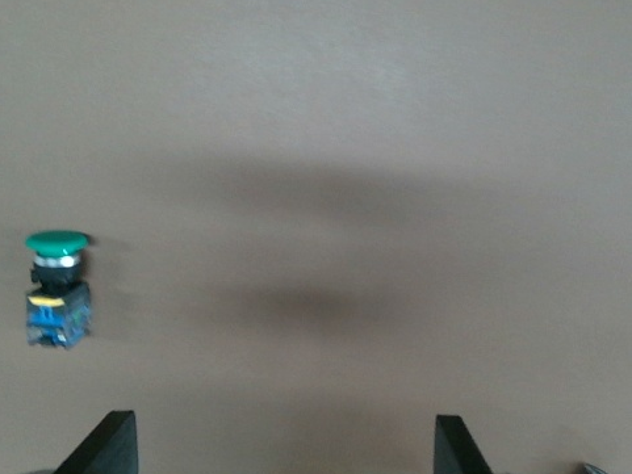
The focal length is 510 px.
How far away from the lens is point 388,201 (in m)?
0.36

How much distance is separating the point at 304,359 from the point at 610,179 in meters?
0.26

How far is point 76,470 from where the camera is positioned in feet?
0.38

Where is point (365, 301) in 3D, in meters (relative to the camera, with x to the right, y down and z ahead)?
(0.037, 0.048, 0.378)

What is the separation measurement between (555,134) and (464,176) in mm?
68

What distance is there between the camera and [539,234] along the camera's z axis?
1.192 ft

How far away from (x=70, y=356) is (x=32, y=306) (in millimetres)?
65

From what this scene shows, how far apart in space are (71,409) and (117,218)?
0.16 metres

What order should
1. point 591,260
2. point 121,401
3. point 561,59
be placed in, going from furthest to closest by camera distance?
point 121,401
point 591,260
point 561,59

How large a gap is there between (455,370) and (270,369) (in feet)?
0.47

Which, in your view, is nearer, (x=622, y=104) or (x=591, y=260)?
(x=622, y=104)

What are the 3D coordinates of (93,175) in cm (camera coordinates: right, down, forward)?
(-15.7, -4.4, 36.1)

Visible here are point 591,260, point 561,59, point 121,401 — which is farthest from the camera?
point 121,401

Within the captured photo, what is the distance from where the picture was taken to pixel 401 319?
0.38m

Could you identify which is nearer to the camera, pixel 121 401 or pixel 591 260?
pixel 591 260

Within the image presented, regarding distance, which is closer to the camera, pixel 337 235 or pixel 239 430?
pixel 337 235

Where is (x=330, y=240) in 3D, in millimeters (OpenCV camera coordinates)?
(11, 3, 368)

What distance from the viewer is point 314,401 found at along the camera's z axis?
15.68 inches

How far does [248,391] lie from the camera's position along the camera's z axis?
0.40 meters

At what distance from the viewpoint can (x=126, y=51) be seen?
341 mm

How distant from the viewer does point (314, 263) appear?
372 millimetres

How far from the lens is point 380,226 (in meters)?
0.36

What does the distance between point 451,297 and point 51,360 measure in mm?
311
